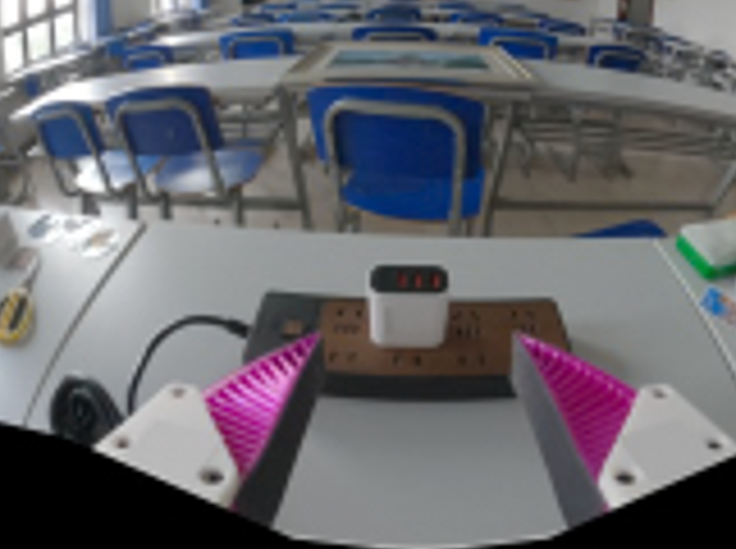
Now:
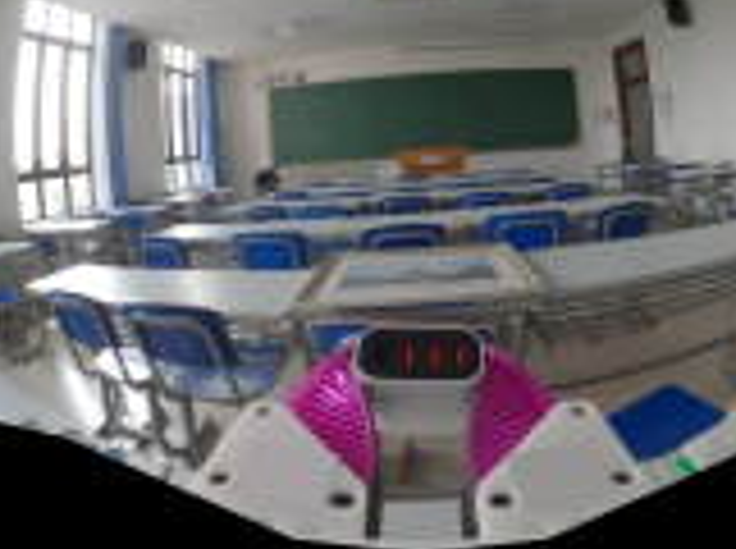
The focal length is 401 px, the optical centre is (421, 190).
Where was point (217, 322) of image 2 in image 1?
[204, 99]
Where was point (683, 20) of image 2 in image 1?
out of view
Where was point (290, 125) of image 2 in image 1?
out of view
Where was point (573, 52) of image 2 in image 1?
out of view
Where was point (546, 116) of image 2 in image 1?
out of view
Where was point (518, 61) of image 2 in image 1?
out of view
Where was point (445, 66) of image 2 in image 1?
out of view
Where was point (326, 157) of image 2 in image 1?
out of view
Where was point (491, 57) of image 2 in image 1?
out of view
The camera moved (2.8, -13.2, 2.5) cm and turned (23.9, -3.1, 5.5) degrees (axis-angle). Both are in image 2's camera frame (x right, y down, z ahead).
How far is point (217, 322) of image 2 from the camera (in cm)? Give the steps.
Match in image 1: (204, 99)
Lens distortion: too large to triangulate
Depth ≈ 86.8 cm
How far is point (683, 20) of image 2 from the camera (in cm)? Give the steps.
Match in image 1: out of view, so can't triangulate
Depth ≈ 397.7 cm
